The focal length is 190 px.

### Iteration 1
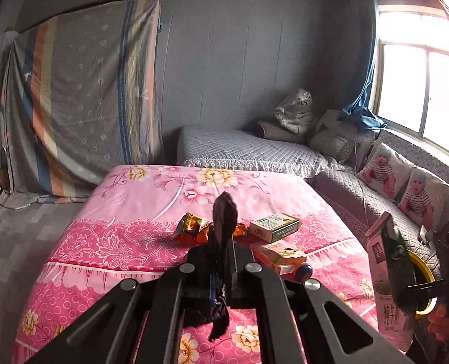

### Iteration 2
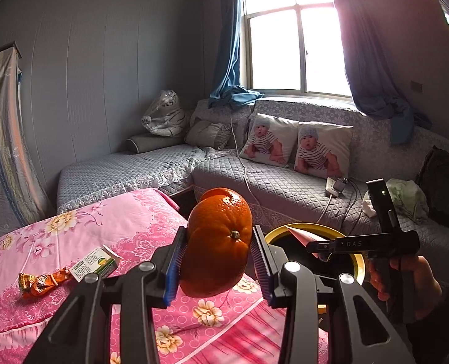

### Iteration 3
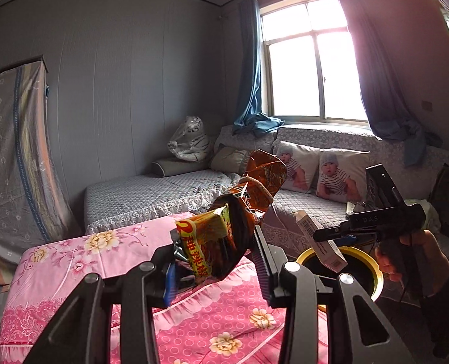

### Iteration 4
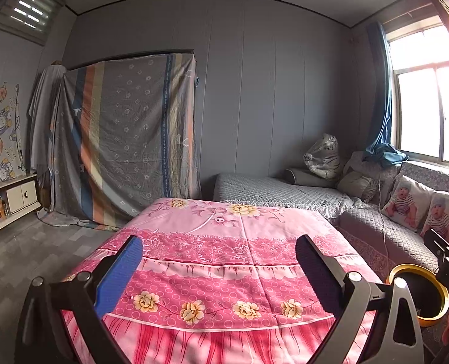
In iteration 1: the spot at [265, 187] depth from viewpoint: 59.3 centimetres
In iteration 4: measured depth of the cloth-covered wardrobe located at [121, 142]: 146.9 centimetres
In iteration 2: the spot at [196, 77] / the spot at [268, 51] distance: 98.3 centimetres
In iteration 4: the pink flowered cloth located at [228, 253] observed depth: 45.2 centimetres
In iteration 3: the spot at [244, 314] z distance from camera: 28.8 centimetres
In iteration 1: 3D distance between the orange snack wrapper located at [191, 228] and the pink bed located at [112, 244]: 16.1 centimetres
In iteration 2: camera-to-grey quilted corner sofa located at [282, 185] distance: 95.4 centimetres
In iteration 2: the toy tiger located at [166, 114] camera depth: 182.7 centimetres
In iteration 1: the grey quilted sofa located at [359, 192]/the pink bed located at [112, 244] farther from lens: The grey quilted sofa
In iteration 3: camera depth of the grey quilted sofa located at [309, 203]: 108.1 centimetres
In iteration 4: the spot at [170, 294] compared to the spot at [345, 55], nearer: The spot at [170, 294]
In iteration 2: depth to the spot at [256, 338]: 19.6 centimetres
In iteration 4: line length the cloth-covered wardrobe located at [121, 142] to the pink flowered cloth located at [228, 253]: 146.6 centimetres
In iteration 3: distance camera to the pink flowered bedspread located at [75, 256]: 40.9 centimetres
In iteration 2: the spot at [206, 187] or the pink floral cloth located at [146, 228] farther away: The spot at [206, 187]
